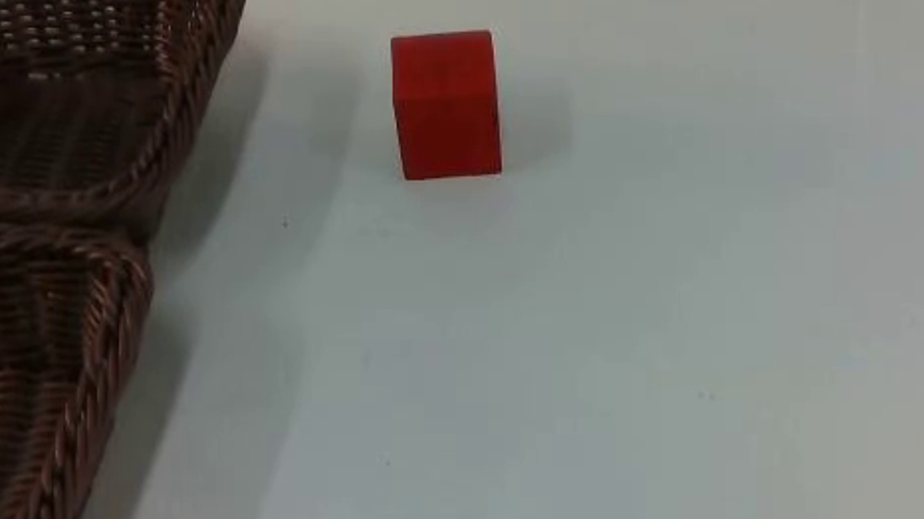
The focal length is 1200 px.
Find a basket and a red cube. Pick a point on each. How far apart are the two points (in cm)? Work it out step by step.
Basket: at (10, 319), depth ≈ 48.8 cm
Red cube: at (443, 72), depth ≈ 56.0 cm
Difference in the image plane ≈ 20.6 cm
Depth difference = 56.0 - 48.8 = 7.2 cm
Total distance = √(difference in the image plane² + depth difference²) = √(20.6² + 7.2²) = 21.8 cm
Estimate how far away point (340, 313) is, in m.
0.531
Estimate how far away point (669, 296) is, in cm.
53.0
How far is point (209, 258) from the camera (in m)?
0.556
